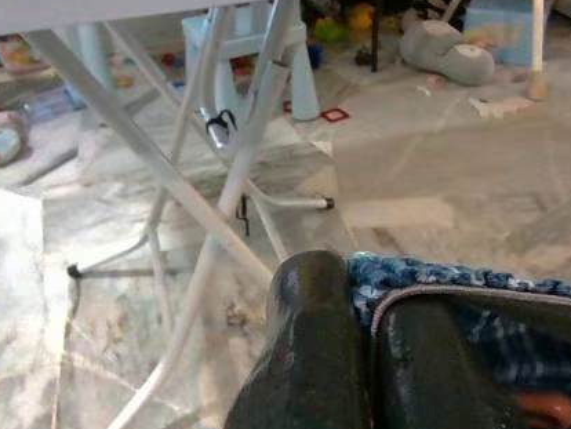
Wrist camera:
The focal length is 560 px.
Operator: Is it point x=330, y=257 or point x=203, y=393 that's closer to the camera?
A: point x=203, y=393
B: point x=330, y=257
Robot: B
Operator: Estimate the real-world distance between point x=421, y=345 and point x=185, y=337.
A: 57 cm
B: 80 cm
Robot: B
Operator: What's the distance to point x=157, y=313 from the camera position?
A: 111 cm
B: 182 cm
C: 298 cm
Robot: A
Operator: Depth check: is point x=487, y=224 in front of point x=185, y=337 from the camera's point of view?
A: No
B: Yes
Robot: A
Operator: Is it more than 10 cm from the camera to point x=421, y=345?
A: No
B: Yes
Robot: A
